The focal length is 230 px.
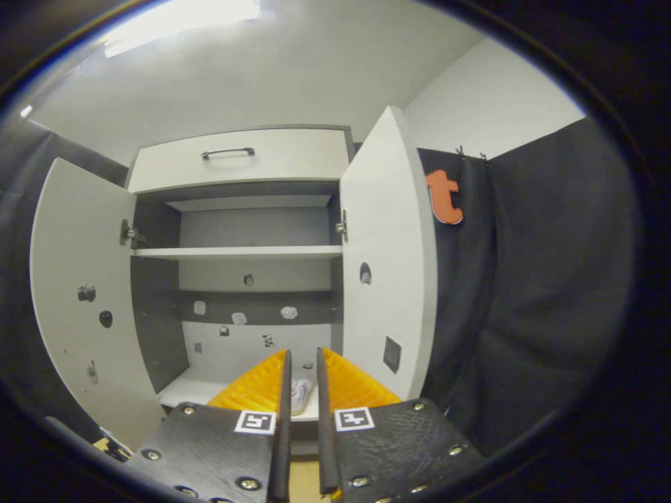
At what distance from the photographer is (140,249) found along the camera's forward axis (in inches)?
14.32

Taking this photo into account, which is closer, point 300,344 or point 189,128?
point 300,344

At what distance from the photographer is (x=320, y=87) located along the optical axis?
1.829 metres

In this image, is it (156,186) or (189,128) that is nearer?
(156,186)

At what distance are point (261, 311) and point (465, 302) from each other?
754mm

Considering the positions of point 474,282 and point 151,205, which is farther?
point 474,282

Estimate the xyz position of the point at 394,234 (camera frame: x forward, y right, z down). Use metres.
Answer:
(0.230, 0.062, -0.020)

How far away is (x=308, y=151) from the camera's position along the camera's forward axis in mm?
441

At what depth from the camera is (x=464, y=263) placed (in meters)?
0.790

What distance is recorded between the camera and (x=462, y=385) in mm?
704

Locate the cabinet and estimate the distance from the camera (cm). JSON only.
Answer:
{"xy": [243, 279], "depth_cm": 65.3}

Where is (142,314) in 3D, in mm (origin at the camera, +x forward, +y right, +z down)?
(371, -456, 172)

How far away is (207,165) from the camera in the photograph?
1.278ft

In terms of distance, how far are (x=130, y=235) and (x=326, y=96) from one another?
2592 mm

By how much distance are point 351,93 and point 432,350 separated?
2751 mm

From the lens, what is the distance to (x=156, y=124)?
140.1 centimetres

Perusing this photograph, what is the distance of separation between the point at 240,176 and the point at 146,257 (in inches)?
13.48

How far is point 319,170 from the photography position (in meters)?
0.435
